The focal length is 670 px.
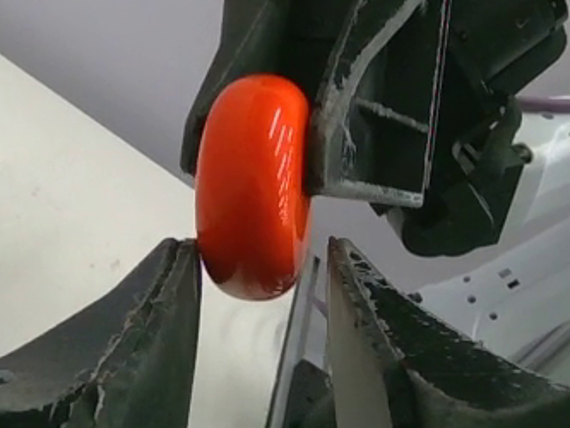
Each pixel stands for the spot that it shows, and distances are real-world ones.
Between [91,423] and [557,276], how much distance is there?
0.44 meters

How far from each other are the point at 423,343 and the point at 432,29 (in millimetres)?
143

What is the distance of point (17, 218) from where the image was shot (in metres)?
0.53

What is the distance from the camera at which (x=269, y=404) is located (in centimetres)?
55.3

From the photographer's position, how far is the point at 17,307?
0.46 m

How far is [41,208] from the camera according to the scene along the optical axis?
0.56 meters

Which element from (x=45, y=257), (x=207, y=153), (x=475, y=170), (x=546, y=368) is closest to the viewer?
(x=207, y=153)

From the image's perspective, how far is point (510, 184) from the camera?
0.34 meters

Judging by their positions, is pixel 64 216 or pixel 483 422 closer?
pixel 483 422

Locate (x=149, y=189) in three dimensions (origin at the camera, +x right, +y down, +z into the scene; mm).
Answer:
(-141, -26, 693)

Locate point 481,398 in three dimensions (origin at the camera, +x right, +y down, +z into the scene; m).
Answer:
(0.019, 0.018, 0.066)

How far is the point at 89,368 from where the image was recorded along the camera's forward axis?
77 mm

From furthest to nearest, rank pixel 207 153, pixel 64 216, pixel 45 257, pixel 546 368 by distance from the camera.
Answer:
1. pixel 546 368
2. pixel 64 216
3. pixel 45 257
4. pixel 207 153

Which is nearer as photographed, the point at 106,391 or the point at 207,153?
the point at 106,391

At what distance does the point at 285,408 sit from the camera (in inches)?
21.92

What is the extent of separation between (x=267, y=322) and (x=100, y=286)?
175 millimetres

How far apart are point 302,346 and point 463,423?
60.9cm

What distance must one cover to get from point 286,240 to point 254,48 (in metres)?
0.07

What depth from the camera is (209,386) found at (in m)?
0.53

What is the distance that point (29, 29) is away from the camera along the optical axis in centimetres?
73.7

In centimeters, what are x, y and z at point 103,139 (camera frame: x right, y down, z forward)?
(-19.5, -8.0, 71.1)

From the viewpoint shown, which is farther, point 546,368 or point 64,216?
point 546,368
